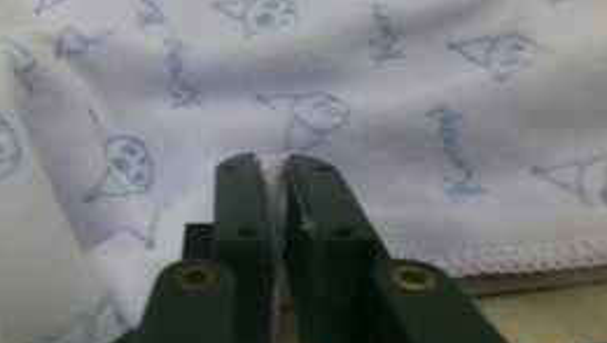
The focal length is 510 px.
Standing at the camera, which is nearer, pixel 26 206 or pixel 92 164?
pixel 26 206

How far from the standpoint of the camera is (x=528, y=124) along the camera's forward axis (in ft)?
0.527

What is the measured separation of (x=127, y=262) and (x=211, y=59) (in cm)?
7.4

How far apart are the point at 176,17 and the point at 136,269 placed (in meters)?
0.095

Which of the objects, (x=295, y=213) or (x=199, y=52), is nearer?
(x=295, y=213)

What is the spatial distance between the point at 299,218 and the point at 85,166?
0.091 metres

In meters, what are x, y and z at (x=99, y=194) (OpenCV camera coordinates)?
(-0.062, 0.007, 0.147)

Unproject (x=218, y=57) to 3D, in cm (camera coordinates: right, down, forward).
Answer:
(-2.9, -3.8, 16.6)

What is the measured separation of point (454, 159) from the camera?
0.157 m

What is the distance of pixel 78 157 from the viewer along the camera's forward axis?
151 millimetres

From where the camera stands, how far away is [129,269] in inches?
4.93

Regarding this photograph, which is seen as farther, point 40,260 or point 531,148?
point 531,148

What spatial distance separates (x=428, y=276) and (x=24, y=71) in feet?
0.468

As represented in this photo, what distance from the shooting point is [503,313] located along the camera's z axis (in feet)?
0.450

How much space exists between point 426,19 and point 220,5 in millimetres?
70

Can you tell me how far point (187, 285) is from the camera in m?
0.067

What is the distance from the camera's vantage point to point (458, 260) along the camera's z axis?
0.423 feet

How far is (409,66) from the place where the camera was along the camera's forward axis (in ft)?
0.563

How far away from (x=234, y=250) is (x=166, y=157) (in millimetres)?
88

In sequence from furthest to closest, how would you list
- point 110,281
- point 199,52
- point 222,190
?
point 199,52 > point 110,281 > point 222,190

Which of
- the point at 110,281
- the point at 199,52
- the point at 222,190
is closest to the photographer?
the point at 222,190

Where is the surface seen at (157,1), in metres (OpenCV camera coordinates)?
(-0.053, -0.063, 0.179)

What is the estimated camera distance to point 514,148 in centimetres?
16.0
